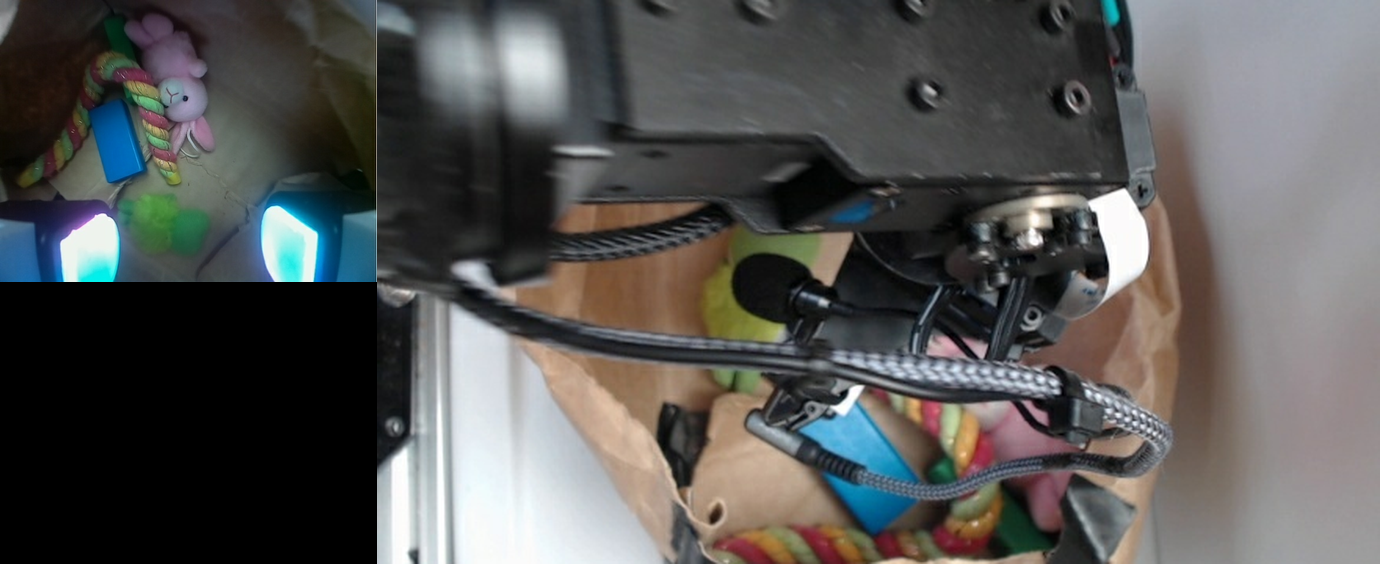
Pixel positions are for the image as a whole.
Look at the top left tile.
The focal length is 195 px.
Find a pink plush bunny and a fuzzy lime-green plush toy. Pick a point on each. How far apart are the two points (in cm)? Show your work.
Pink plush bunny: pixel (177, 87), depth ≈ 13.9 cm
Fuzzy lime-green plush toy: pixel (162, 223), depth ≈ 14.9 cm
Difference in the image plane ≈ 10.3 cm
Depth difference = 14.9 - 13.9 = 1.0 cm
Total distance = sqrt(difference in the image plane^2 + depth difference^2) = sqrt(10.3^2 + 1.0^2) = 10.3 cm
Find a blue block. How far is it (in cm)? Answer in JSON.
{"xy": [118, 139], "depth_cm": 15.7}
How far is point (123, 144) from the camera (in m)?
0.156
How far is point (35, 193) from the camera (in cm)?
16.0
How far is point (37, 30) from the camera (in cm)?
11.8
